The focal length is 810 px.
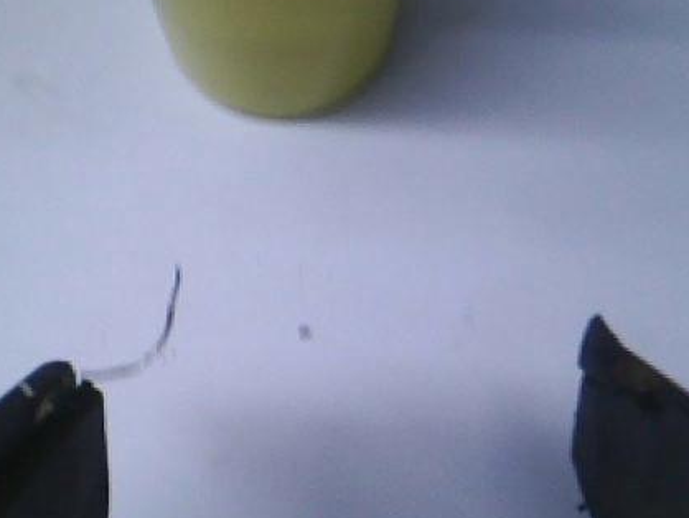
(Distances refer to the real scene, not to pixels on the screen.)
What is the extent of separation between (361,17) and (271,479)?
114 mm

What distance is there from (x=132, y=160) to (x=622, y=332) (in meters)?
0.136

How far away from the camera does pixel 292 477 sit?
7.95 inches

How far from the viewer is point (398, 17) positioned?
9.09 inches

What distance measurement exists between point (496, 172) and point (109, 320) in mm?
110

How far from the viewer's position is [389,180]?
0.220 m

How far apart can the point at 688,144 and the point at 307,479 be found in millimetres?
136

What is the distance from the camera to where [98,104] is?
22.1 centimetres

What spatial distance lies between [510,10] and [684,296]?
0.092 m

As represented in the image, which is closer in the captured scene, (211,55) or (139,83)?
(211,55)

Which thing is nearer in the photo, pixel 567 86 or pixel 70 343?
pixel 70 343

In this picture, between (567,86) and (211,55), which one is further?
(567,86)

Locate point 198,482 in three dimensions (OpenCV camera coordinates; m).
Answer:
(-0.035, 0.054, 0.201)

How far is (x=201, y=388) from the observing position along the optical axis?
205mm

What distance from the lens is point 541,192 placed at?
0.221 m

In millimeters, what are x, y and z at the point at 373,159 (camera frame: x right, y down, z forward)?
(8, -27, 221)

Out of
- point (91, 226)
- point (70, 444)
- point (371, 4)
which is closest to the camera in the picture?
point (70, 444)

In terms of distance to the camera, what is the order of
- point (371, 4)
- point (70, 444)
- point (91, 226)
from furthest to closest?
1. point (91, 226)
2. point (371, 4)
3. point (70, 444)

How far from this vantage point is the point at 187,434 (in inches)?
7.99

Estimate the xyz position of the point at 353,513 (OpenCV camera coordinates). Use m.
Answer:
(0.002, 0.061, 0.201)

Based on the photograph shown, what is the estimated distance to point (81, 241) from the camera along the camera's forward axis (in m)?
0.212

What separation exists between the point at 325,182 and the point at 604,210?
7.5 cm

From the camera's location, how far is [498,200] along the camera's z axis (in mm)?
220
